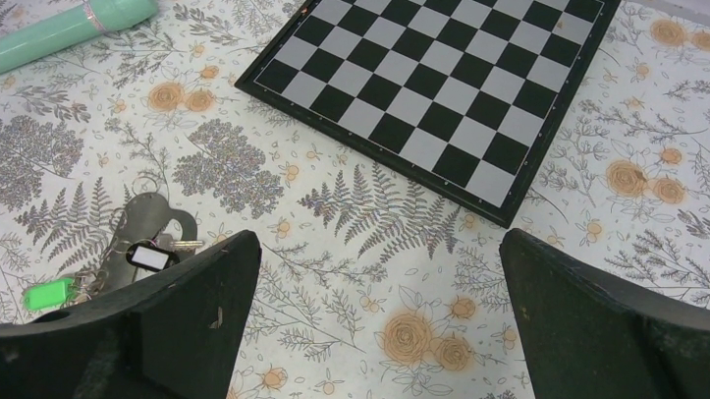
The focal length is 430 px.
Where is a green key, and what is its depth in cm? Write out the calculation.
Pixel: (49, 294)
Edge pixels: (25, 302), (72, 288)
Size in pixels = sqrt((72 - 25)**2 + (302 - 288)**2) = 49 px
Real size ~ 4.4 cm
Distance from the camera = focal length * real size / size in pixels = 430 * 4.4 / 49 = 38.6 cm
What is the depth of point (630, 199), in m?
0.408
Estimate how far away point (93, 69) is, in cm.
49.2
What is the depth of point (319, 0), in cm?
49.4
